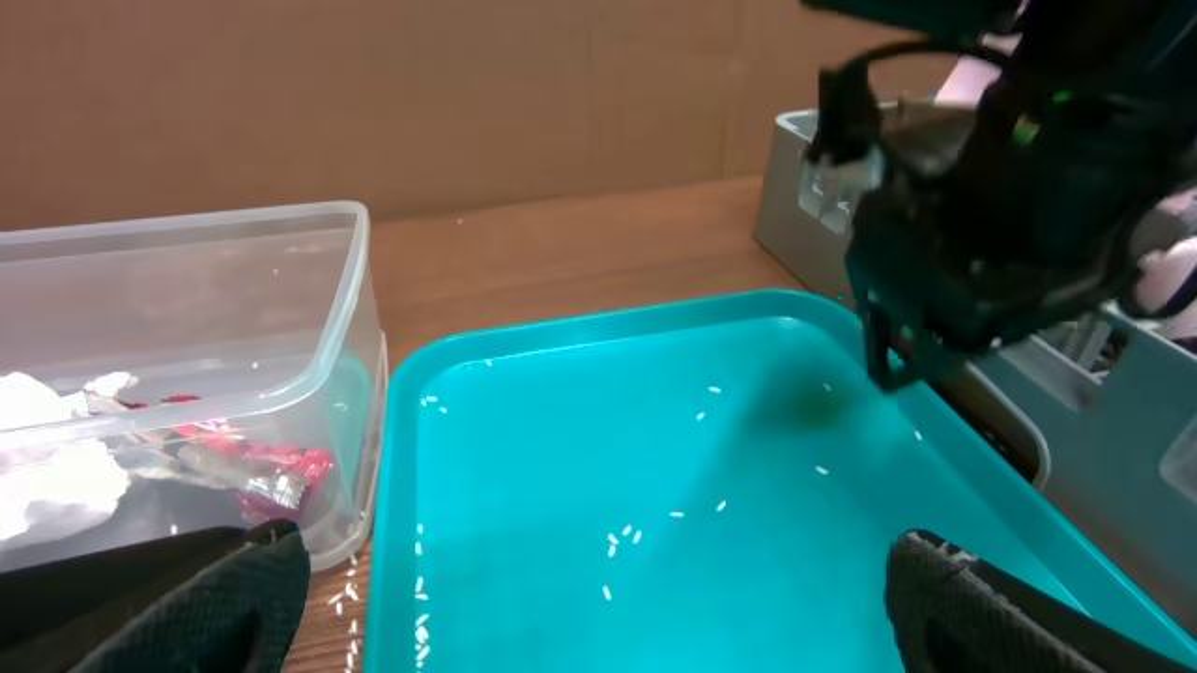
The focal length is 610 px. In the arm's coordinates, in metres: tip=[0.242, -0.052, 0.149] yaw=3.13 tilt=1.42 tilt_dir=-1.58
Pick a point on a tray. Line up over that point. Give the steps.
Tray: pixel (687, 421)
Going straight down, the gripper lands: below the image
Gap right in the image ≈ 0.049 m
Gap up in the image ≈ 0.197 m
Image right, in the arm's axes = (cos(yaw), sin(yaw)) = (cos(3.13), sin(3.13)) = (-1.000, 0.012)
Image up, in the arm's axes = (-sin(yaw), cos(yaw)) = (-0.012, -1.000)
Move = gap right · image right + gap up · image up = 0.049 · (-1.000, 0.012) + 0.197 · (-0.012, -1.000) = (-0.051, -0.196) m
Goal = tip + move = (0.242, -0.052) + (-0.051, -0.196) = (0.191, -0.248) m
Distance to move = √((-0.051)² + (-0.196)²) = 0.203 m
Lined up before the move (within 0.02 m)? 0.203 ≥ 0.02, so no
